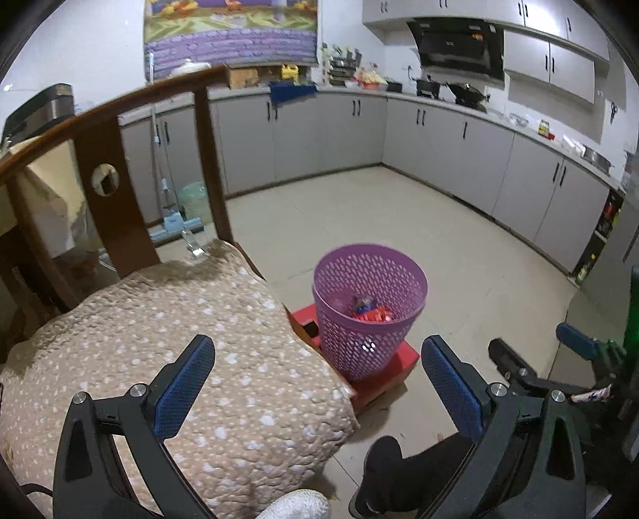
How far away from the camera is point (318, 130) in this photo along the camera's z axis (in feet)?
5.531

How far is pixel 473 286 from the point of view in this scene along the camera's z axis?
99.9cm

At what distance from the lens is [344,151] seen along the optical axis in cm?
192.8

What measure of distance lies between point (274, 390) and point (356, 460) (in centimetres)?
47.2

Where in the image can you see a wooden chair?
[104,160]

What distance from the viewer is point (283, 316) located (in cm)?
34.3

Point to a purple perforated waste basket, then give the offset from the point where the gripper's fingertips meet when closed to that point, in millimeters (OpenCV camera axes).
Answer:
(370, 310), offset (122, 70, 438)

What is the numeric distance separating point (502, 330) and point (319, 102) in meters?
1.825

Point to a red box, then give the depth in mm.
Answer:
(393, 369), 546 mm

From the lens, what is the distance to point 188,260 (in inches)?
17.13

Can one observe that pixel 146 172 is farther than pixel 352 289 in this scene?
Yes

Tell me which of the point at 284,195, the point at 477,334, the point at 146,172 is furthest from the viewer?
the point at 284,195

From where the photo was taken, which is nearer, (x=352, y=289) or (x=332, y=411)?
(x=332, y=411)

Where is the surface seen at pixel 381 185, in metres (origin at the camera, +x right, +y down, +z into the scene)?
(0.507, -0.654, 1.867)

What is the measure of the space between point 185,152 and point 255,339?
1.432m

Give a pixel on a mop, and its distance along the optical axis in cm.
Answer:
(176, 224), 121.0 cm

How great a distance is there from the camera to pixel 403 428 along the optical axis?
0.559 m

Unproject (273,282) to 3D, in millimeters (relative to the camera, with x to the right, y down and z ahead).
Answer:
(-186, 70, 1012)

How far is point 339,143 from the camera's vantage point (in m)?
1.850

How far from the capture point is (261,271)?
106.4cm

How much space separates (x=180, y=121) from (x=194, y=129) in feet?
0.355

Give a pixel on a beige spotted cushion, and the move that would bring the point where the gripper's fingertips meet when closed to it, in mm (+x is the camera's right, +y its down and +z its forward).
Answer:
(168, 351), offset (-212, 87, 155)
